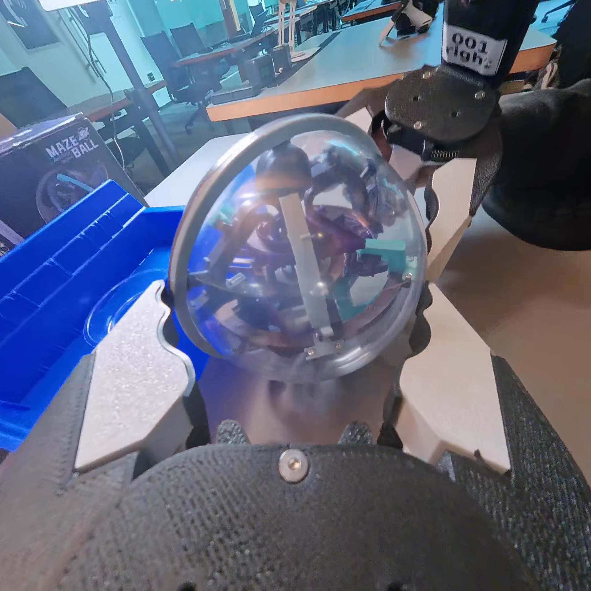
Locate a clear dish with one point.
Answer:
(112,307)

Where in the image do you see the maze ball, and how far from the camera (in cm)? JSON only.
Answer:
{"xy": [297, 249], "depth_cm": 10.8}

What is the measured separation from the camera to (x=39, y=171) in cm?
28.9

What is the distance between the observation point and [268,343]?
0.122 meters

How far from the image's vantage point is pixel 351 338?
125mm

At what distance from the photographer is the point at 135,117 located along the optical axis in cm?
174.7

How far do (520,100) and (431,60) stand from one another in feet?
1.466

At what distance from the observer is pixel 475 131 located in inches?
6.51

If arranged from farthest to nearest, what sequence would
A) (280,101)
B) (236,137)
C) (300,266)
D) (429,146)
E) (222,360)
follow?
1. (236,137)
2. (280,101)
3. (222,360)
4. (429,146)
5. (300,266)

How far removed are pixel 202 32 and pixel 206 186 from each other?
19.789 feet

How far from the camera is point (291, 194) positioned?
4.20 inches

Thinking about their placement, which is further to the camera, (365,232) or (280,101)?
(280,101)

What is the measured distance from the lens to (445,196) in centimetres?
16.7

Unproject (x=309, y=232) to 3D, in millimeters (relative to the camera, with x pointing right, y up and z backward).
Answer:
(6, 29, -112)

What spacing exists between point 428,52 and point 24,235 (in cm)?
86.5

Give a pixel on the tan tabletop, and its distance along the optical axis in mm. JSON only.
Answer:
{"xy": [511, 303], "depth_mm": 216}

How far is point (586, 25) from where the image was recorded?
0.720 meters

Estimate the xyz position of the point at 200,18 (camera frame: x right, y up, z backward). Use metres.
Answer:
(-1.562, 4.554, -4.078)

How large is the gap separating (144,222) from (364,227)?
370mm

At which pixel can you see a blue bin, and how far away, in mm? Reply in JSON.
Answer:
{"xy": [64, 271], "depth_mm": 283}
